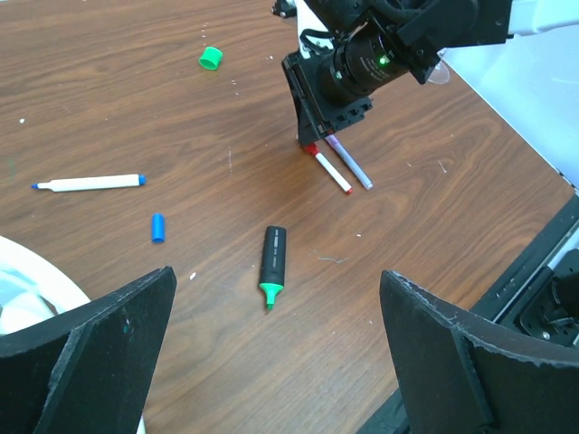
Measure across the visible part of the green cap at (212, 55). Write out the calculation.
Physical span ≈ 3.4 cm
Opposite edges: (205, 68), (217, 48)
Apparent span = √((217 − 205)² + (68 − 48)²) = 23 px
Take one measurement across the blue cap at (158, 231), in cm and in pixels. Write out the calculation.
Physical span ≈ 3.3 cm
Opposite edges: (158, 213), (158, 242)
Apparent span = 242 − 213 = 29 px
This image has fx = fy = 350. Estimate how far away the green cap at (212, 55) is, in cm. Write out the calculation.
Depth = focal length × physical span / apparent span = 350 × 3.4 / 23 = 51.7 cm
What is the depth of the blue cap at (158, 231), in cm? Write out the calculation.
Depth = focal length × physical span / apparent span = 350 × 3.3 / 29 = 39.8 cm
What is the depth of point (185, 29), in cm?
54.7
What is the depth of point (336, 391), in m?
0.365
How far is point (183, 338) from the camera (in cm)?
34.9
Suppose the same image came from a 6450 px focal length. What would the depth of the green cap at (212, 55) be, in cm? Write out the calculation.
Depth = focal length × physical span / apparent span = 6450 × 3.4 / 23 = 953.5 cm
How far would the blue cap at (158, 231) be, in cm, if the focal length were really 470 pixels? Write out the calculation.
Depth = focal length × physical span / apparent span = 470 × 3.3 / 29 = 53.5 cm
